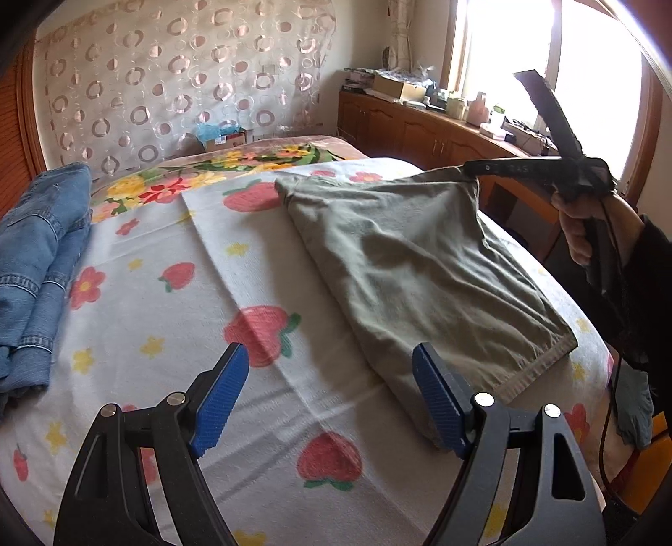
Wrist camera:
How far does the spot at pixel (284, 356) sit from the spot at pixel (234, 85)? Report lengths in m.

1.919

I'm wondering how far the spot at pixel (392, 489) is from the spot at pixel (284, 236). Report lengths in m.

0.213

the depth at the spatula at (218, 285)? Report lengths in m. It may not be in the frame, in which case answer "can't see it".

can't see it

